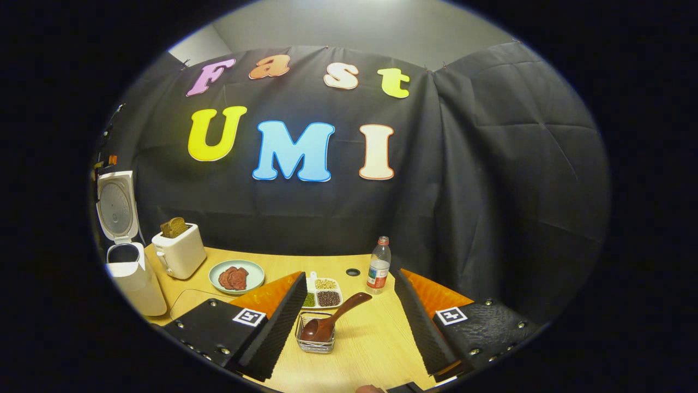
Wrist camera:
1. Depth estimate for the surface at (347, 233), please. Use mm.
Around 785 mm
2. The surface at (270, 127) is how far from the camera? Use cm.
Around 64.4 cm
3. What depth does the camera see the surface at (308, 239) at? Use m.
Around 0.745 m
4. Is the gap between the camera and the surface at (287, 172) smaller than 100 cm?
Yes
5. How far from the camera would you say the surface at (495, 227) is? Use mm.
Around 497 mm
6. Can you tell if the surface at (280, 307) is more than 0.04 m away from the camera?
Yes
